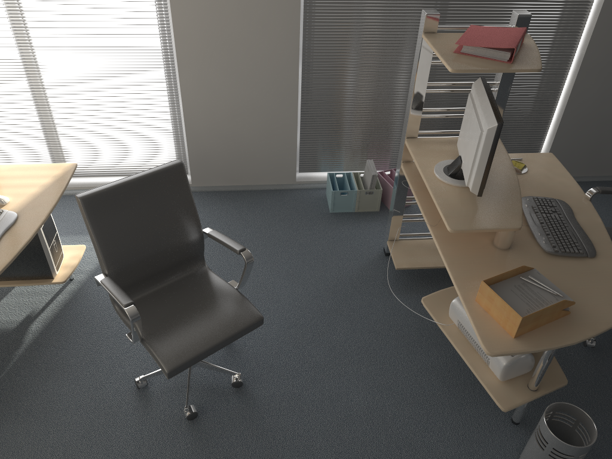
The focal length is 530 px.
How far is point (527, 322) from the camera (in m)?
2.151
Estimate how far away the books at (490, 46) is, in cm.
246.4
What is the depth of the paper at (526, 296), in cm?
215.7
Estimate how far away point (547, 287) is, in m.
2.185
